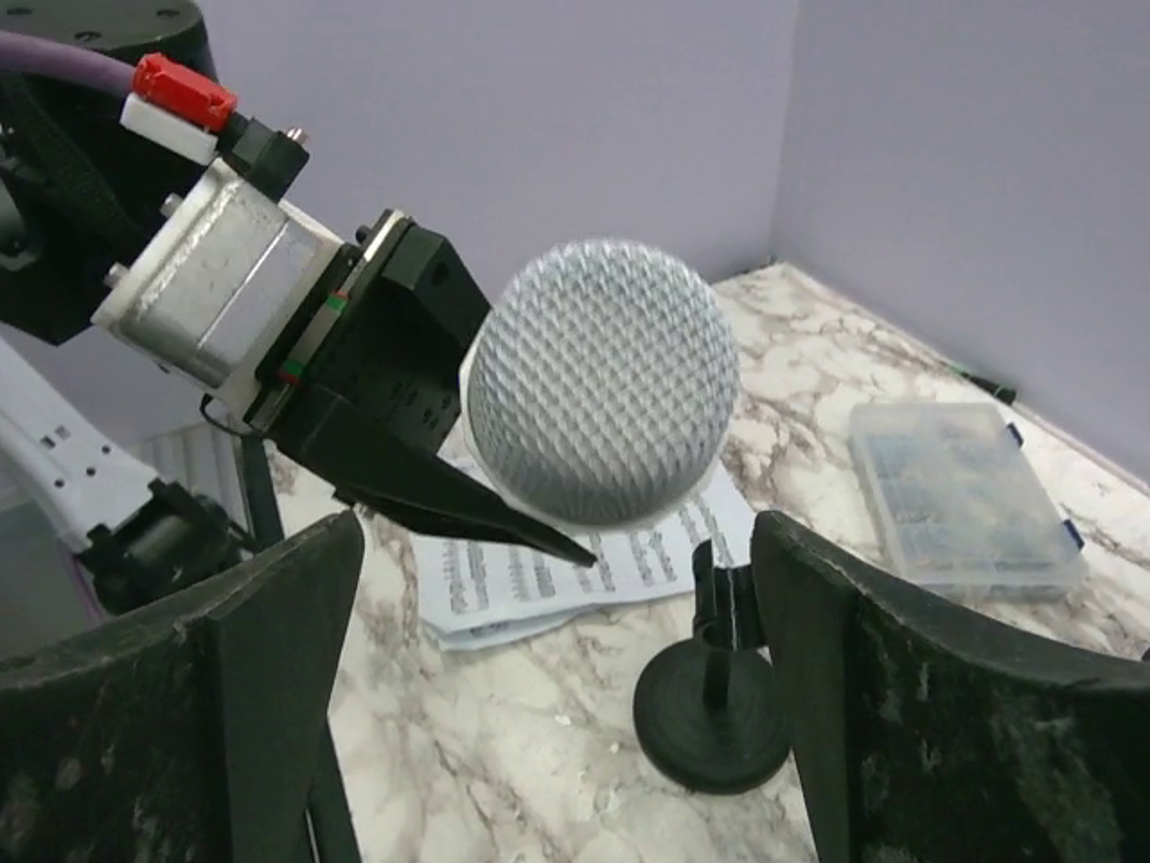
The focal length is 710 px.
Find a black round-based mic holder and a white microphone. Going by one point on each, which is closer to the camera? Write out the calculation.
Black round-based mic holder: at (712, 729), depth ≈ 47.1 cm
White microphone: at (601, 369), depth ≈ 11.7 cm
Compare the depths: 11.7 < 47.1
Closer to the camera: white microphone
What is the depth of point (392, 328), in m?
0.222
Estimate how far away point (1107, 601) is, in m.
0.543
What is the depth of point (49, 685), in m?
0.066
